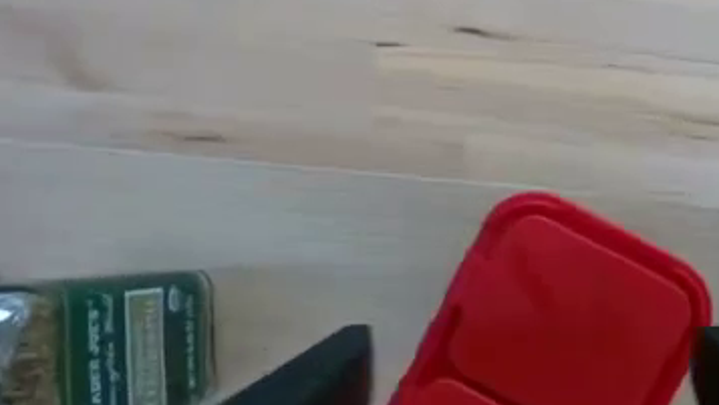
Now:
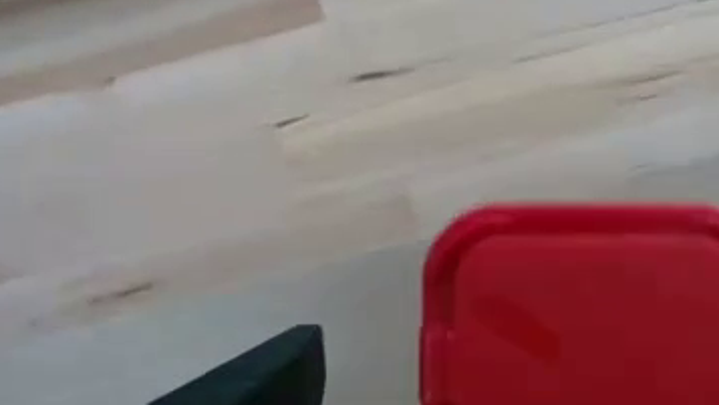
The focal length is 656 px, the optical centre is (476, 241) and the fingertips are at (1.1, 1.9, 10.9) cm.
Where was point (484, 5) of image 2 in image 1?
[591, 5]
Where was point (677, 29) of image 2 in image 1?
out of view
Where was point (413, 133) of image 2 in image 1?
[489, 93]
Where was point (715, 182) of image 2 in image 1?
[717, 231]
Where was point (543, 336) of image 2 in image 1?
[544, 294]
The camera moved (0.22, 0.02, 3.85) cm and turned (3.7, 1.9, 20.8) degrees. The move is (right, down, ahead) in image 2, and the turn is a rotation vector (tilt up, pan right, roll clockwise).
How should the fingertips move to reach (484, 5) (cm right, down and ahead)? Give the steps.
In image 1: (591, 5)
Lens distortion: small
Corrected for the turn = (591, 5) rotated by (-3.7, -1.9, -20.8) degrees = (486, 31)
Parallax in y = 31 − 5 = 26 px
Pixels from centre = 31 − 241 = -210 px
Depth = (focal length × move down − pixels from centre × move ahead) ÷ parallax = (656 × 0.02 − (-210) × 3.85) ÷ 26 = (13.12 − (-808.5)) ÷ 26 = 821.62 ÷ 26 = 31.6 cm
Right of the camera = (x − centre x) × depth ÷ focal length = (484 − 476) × 31.6 ÷ 656 = 0.4 cm
Down from the camera = (y − centre y) × depth ÷ focal length = (5 − 241) × 31.6 ÷ 656 = -11.4 cm
Offset = (right, down, depth) − fingertips = (0.4, -11.4, 31.6) − (1.1, 1.9, 10.9) = (-0.7, -13.3, 20.7) cm
Is that point where the fingertips would close? no
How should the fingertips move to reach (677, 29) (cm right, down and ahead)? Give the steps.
In image 1: out of view, so can't triangulate
Depth by eye ≈ 31.7 cm
Right of the camera = (x − centre x) × depth ÷ focal length = (677 − 476) × 31.7 ÷ 656 = 9.7 cm
Down from the camera = (y − centre y) × depth ÷ focal length = (29 − 241) × 31.7 ÷ 656 = -10.2 cm
Offset = (right, down, depth) − fingertips = (9.7, -10.2, 31.7) − (1.1, 1.9, 10.9) = (8.6, -12.1, 20.8) cm
Is that point where the fingertips would close? no
